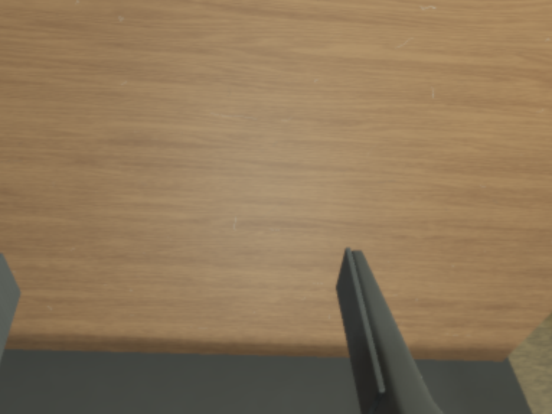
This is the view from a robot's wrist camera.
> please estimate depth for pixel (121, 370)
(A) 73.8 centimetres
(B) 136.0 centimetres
(A)
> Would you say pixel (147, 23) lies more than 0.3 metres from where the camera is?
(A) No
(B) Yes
(B)
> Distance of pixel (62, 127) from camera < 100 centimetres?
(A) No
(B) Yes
(B)
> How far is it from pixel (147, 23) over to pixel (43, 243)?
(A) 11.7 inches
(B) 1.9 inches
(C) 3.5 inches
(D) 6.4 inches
(A)
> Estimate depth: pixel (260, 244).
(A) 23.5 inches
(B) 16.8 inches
(A)
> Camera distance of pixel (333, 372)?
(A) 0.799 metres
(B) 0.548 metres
(A)
